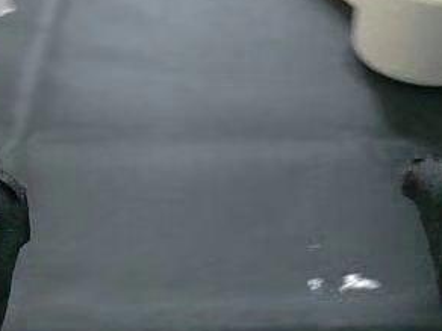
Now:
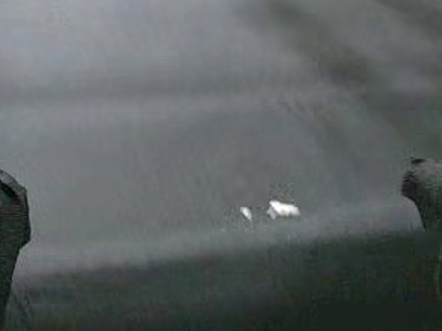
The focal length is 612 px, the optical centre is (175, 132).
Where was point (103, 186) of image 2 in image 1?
[162, 237]
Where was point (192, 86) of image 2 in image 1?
[270, 130]
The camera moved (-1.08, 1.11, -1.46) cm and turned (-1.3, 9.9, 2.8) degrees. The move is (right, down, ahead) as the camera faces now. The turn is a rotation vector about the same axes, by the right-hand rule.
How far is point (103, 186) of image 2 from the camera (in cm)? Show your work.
Match in image 1: (162, 237)
Lens distortion: small
Corrected for the turn = (162, 237) rotated by (1.3, -9.9, -2.8) degrees = (60, 228)
Shift in x = 60 - 103 = -43 px
Pixels from centre = 60 - 175 = -115 px
Depth = (focal length * move right - pixels from centre * move ahead) / shift = (612 * (-1.08) - (-115) * (-1.46)) / (-43) = (-660.96 - 167.9) / (-43) = -828.86 / (-43) = 19.3 cm
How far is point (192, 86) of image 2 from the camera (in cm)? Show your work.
Match in image 1: (270, 130)
Lens distortion: small
Corrected for the turn = (270, 130) rotated by (1.3, -9.9, -2.8) degrees = (163, 114)
Shift in x = 163 - 192 = -29 px
Pixels from centre = 163 - 175 = -12 px
Depth = (focal length * move right - pixels from centre * move ahead) / shift = (612 * (-1.08) - (-12) * (-1.46)) / (-29) = (-660.96 - 17.52) / (-29) = -678.48 / (-29) = 23.4 cm
